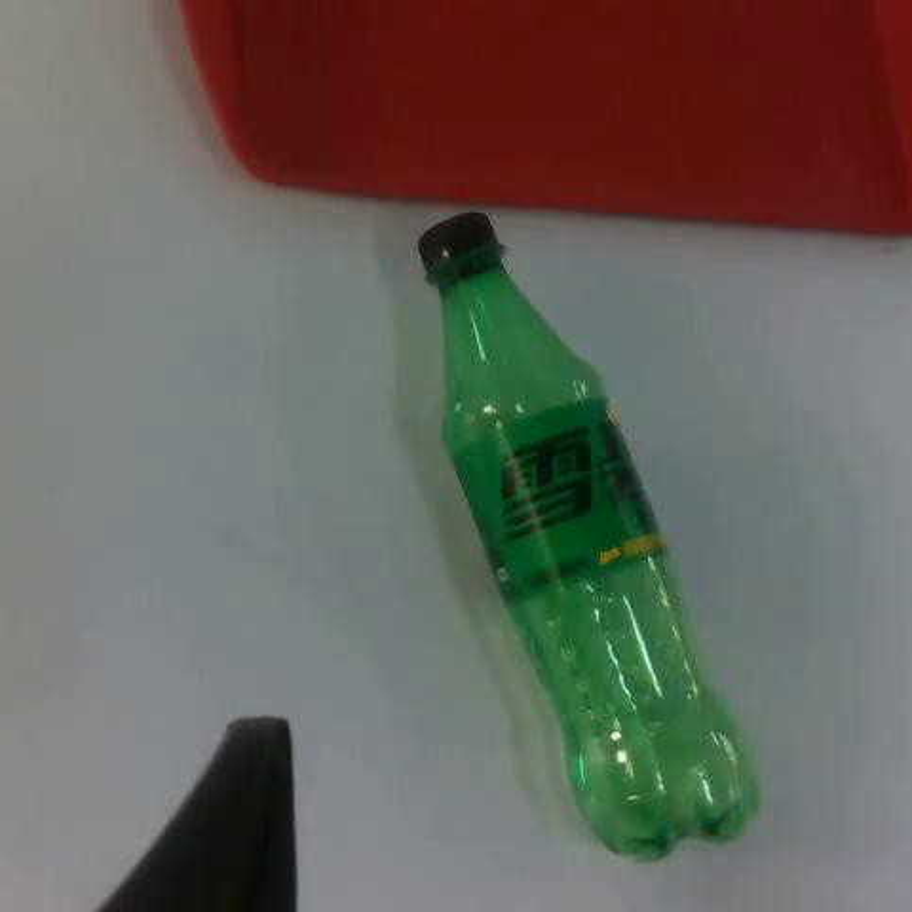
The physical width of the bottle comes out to 57 mm.
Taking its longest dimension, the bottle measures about 237 mm.
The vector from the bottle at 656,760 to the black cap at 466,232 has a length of 203 mm.
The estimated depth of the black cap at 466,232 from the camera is 441 mm.
